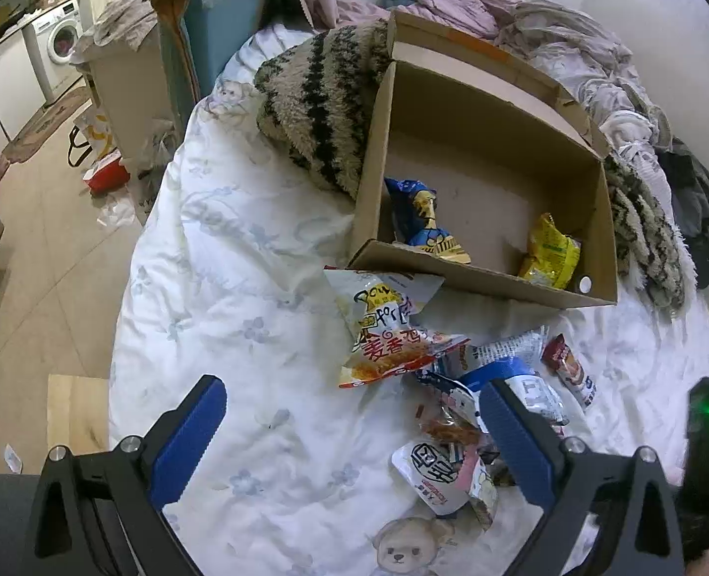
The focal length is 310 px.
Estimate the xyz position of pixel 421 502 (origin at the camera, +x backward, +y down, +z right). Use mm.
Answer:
(-195, 170, 54)

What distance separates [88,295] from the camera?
0.658 meters

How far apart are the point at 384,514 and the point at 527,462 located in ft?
0.573

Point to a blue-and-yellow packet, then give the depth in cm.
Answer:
(424, 218), 24.3 cm

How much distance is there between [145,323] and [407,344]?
0.223m

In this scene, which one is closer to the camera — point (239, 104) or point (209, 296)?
point (209, 296)

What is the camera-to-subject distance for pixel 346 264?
0.925 ft

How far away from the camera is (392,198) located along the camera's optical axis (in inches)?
11.01

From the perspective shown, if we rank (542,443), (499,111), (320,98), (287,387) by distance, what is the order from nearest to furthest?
(542,443), (287,387), (499,111), (320,98)

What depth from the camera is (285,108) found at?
0.906ft

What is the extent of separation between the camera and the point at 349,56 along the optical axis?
275mm

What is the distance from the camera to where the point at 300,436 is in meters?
0.207

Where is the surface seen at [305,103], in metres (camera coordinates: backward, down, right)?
(-0.277, -0.194, -0.051)

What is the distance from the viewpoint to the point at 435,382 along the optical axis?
9.02 inches

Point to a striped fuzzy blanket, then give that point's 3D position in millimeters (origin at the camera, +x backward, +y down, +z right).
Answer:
(320, 104), at (-277, -192, -35)

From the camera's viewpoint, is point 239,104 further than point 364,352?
Yes

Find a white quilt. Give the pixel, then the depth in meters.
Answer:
(231,322), 0.237 meters

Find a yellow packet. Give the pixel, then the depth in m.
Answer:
[551, 253], 0.286 m

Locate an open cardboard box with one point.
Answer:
(494, 282)

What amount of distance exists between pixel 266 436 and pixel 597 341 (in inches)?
15.65

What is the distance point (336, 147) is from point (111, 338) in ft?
2.574

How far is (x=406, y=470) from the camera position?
205mm
